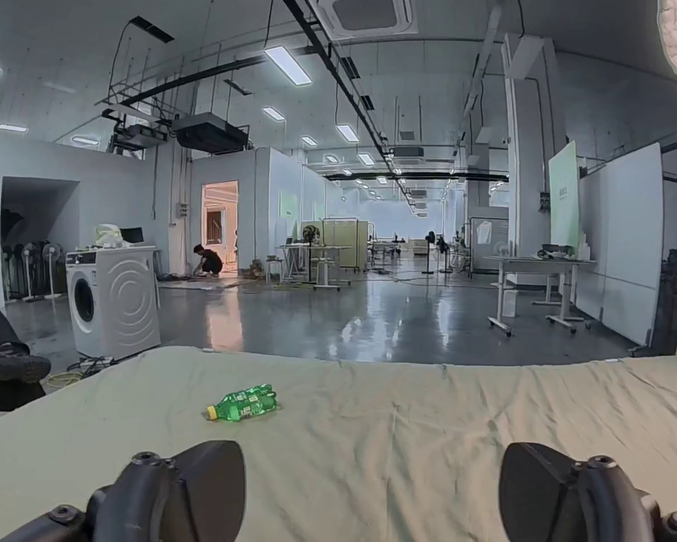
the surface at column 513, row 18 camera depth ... 13.1 ft
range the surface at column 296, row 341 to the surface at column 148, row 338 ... 4.3 ft
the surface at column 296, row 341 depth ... 9.7 ft
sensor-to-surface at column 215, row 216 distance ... 24.8 ft
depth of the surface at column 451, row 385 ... 2.6 ft
